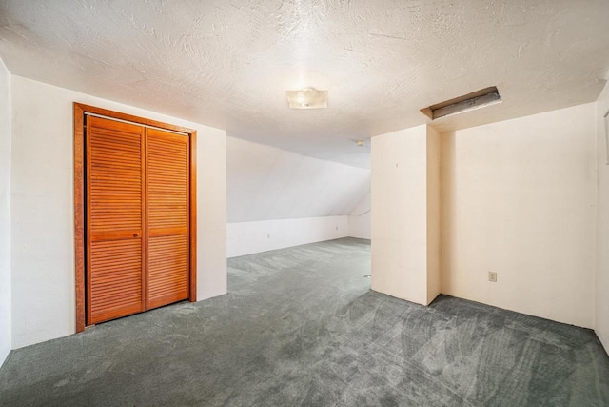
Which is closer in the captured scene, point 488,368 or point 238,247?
point 488,368

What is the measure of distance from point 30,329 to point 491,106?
432cm

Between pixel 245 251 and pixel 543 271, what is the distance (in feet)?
15.3

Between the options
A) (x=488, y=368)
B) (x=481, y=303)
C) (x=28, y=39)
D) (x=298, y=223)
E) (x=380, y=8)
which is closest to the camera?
(x=380, y=8)

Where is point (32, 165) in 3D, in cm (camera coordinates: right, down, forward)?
(-214, -30, 186)

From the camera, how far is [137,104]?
2244mm

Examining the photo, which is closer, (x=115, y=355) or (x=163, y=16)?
(x=163, y=16)

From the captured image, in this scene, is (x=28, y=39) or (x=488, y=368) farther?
(x=488, y=368)

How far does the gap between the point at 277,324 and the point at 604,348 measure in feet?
8.54

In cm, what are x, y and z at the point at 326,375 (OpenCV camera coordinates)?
(15, 114, 157)

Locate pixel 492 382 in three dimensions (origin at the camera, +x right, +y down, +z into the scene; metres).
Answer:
(1.20, 1.14, 1.50)

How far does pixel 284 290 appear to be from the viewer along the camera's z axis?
124 inches

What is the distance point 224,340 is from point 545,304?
309 centimetres

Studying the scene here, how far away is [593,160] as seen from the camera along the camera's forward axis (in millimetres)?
2137

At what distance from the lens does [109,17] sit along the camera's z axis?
3.81 feet

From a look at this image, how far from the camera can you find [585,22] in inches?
45.8

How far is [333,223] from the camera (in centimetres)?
739

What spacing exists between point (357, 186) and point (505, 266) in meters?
4.11

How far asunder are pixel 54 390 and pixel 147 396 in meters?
0.60

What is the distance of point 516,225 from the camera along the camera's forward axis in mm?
2523

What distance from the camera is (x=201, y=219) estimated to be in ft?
9.24

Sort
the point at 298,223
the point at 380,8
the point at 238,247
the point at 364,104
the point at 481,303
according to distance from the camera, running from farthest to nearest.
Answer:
the point at 298,223 → the point at 238,247 → the point at 481,303 → the point at 364,104 → the point at 380,8

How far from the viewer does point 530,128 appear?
2.43 meters
